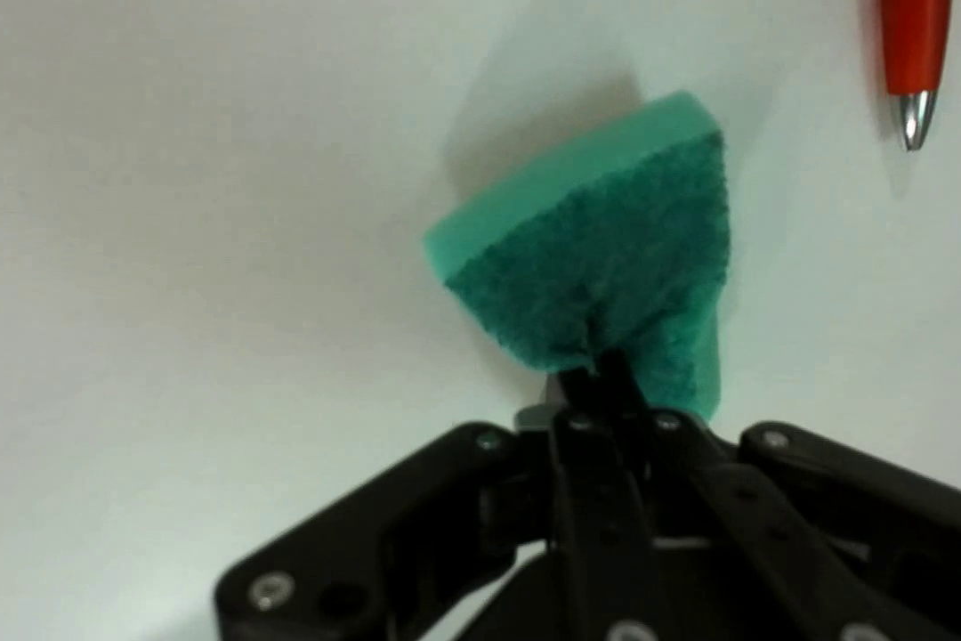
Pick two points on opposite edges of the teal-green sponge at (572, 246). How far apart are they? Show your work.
True size ≈ 6.9 cm
Edges: (426, 235), (730, 259)
Size in pixels = √((730 − 426)² + (259 − 235)²) = 305 px
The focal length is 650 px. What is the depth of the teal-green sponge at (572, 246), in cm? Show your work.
Distance from the camera = focal length × true size ÷ size in pixels = 650 × 6.9 ÷ 305 = 14.7 cm
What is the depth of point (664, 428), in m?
0.125
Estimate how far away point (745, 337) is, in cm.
18.7
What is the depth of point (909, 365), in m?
0.203
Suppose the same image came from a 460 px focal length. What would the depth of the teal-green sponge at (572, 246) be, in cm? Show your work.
Distance from the camera = focal length × true size ÷ size in pixels = 460 × 6.9 ÷ 305 = 10.4 cm
